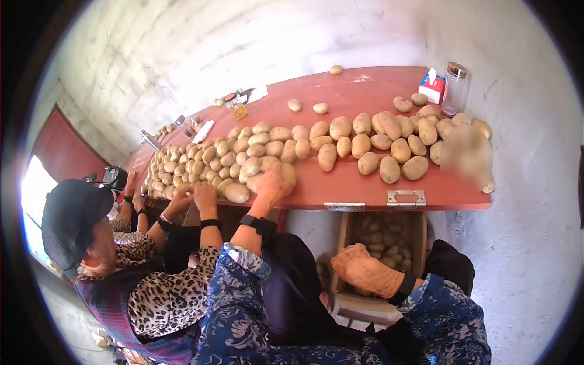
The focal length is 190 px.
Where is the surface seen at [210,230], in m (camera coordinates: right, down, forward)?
(-0.262, 0.112, 0.443)

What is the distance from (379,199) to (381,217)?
38.7cm

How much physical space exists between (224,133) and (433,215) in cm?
108.9

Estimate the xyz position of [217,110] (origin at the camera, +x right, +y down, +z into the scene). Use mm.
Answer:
(-582, -495, 1009)

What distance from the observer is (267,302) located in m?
0.380

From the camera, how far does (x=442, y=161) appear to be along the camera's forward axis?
39.1 centimetres

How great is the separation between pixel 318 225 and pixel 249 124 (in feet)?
1.900

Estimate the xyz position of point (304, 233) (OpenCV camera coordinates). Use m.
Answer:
(-0.022, 0.212, 0.861)

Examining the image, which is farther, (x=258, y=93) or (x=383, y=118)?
(x=258, y=93)

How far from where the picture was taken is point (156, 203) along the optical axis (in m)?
1.166

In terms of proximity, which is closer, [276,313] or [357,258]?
[357,258]

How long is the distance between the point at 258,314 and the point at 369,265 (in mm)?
220

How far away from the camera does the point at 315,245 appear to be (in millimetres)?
824

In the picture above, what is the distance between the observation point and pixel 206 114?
1061mm

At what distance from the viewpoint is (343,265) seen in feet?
1.075

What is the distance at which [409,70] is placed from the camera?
0.690m

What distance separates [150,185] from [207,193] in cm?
57.0

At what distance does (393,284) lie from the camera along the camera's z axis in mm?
249

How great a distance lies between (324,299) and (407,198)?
46.9 centimetres

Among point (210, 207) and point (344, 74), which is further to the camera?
point (344, 74)

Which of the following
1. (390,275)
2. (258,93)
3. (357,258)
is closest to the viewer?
(390,275)

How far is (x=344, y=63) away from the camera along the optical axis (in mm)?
764

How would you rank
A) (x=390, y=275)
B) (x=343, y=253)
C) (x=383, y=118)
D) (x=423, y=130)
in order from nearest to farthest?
(x=390, y=275)
(x=343, y=253)
(x=423, y=130)
(x=383, y=118)
